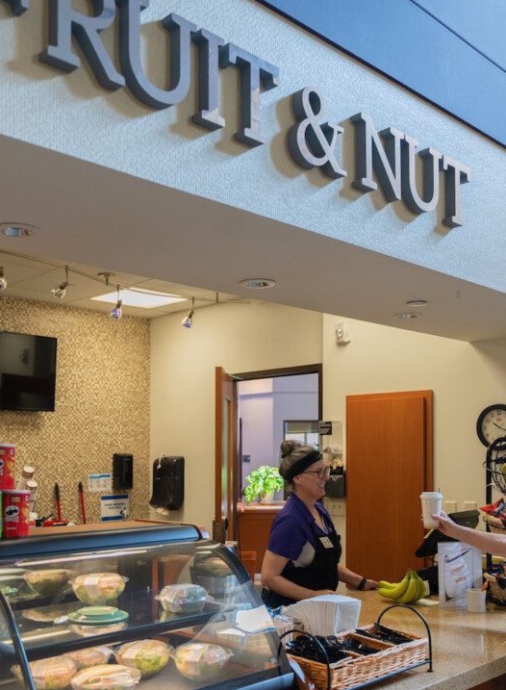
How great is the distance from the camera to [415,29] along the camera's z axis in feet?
10.7

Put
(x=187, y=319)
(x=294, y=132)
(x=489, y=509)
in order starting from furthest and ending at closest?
(x=187, y=319)
(x=489, y=509)
(x=294, y=132)

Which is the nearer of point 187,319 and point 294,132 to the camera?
point 294,132

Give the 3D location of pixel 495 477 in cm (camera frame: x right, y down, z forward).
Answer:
(150, 82, 468)

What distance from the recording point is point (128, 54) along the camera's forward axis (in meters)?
2.01

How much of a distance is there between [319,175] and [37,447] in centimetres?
530

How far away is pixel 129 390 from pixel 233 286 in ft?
15.5

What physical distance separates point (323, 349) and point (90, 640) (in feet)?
13.5

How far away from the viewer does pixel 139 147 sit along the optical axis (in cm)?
203

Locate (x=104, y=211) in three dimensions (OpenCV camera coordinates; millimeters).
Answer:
(-455, -409, 2323)

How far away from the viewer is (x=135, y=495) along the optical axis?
7.94 metres

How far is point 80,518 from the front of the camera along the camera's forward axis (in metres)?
7.43

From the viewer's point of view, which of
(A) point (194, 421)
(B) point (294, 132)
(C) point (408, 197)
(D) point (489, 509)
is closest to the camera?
(B) point (294, 132)

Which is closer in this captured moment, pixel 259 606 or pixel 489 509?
pixel 259 606

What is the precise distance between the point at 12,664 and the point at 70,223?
133cm

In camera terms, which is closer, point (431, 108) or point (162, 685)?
point (162, 685)

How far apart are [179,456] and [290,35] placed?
5.60m

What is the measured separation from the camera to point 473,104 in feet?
11.5

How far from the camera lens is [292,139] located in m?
2.49

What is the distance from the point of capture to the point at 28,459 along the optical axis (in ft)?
23.2

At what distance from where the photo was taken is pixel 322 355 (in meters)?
6.15

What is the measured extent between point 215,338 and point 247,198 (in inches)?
201

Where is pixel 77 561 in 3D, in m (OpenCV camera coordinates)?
(-0.47, 0.58, 2.04)
